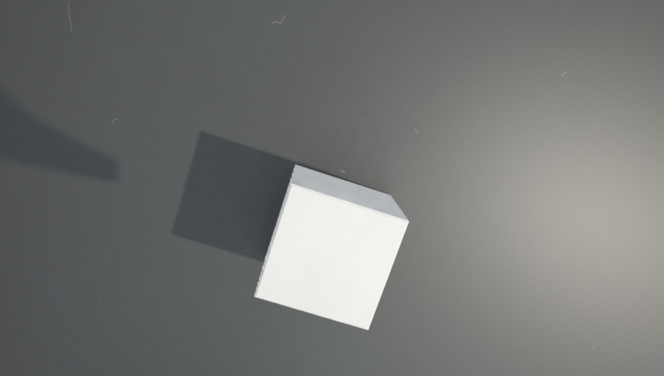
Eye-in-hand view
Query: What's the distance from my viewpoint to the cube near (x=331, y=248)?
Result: About 0.176 meters.
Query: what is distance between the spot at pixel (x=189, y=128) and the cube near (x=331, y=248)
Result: Somewhere around 0.084 meters.
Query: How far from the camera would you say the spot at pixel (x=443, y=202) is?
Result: Roughly 0.220 meters from the viewpoint.
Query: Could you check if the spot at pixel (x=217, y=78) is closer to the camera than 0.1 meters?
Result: no
